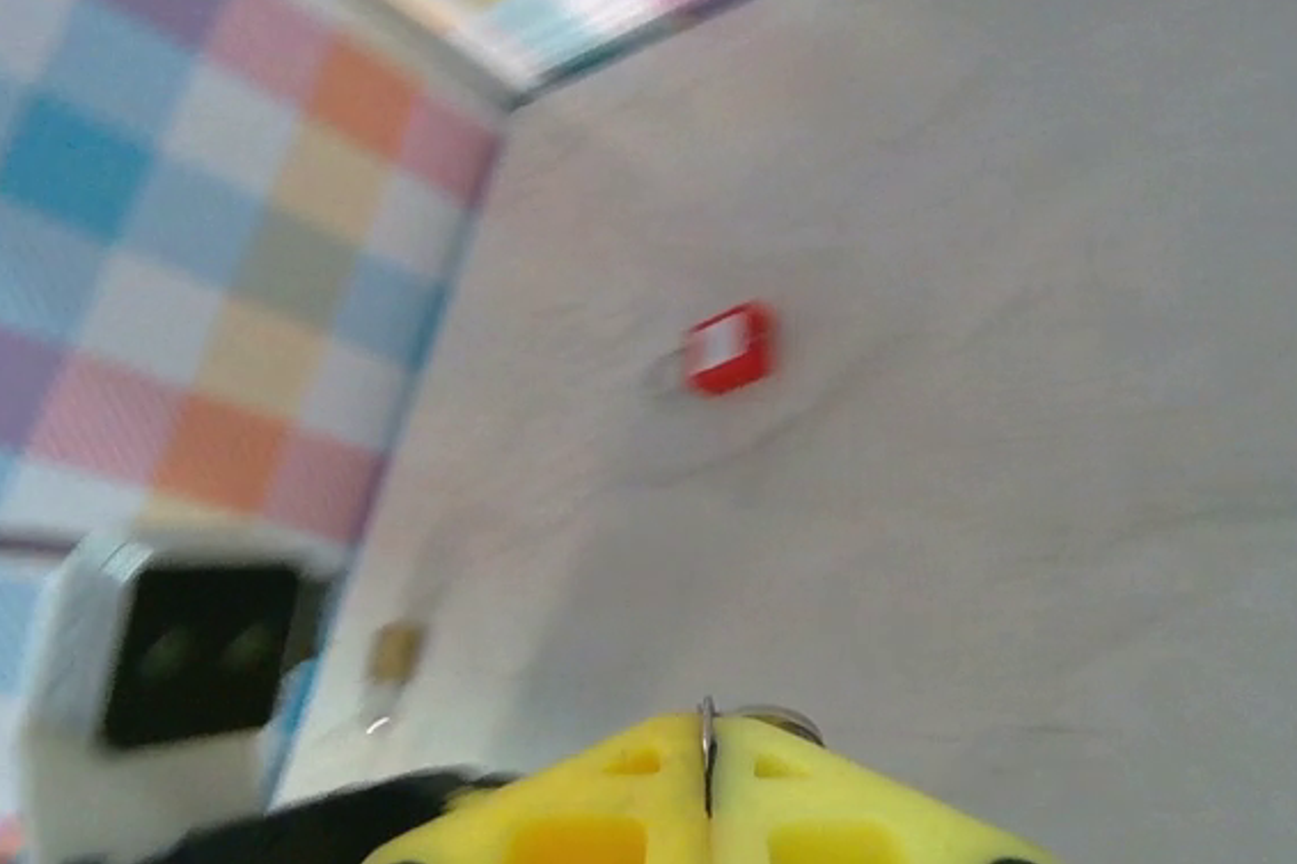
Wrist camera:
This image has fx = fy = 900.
If they were exactly equal in size, which would fill less of the frame: the key @ <709, 727> or the padlock?
Answer:
The padlock
Treating the picture as a map oriented with south at the top, which is further south: the padlock or the key @ <709, 727>?
Answer:
The padlock
In a top-to-bottom list of what's in the photo, would the key @ <709, 727> be placed after the padlock?
Answer:
Yes
